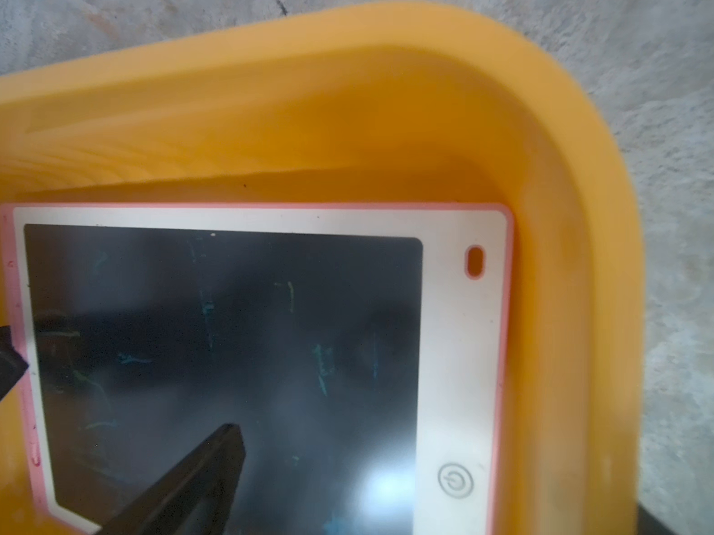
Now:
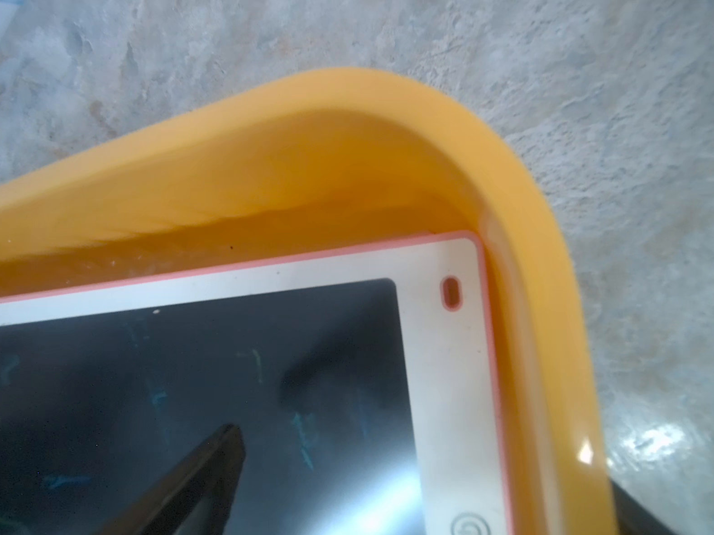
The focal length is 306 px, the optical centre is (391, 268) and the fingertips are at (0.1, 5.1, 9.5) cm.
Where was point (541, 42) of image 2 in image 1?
[709, 6]
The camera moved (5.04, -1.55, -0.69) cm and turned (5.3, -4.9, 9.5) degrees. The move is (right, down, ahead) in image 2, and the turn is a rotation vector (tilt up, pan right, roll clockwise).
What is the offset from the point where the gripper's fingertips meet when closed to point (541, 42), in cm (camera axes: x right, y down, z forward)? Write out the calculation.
In image 1: (709, 6)
Lens distortion: small
With the camera's turn undone = (709, 6) rotated by (-5.3, 4.9, -9.5) degrees = (691, -18)
Disparity in x = 691 - 541 = 150 px
Pixels from centre = 691 - 391 = 300 px
Depth = (focal length * move right - pixels from centre * move ahead) / disparity = (306 * 5.04 - 300 * (-0.69)) / 150 = (1542.24 - (-207)) / 150 = 1749.24 / 150 = 11.7 cm
Right of the camera: about 5.8 cm
Down from the camera: about -8.1 cm
From the fingertips = (right, down, depth) - fingertips = (5.8, -8.1, 11.7) - (0.1, 5.1, 9.5) = (5.7, -13.2, 2.2) cm
If I closed now, would that point be between the fingertips? no
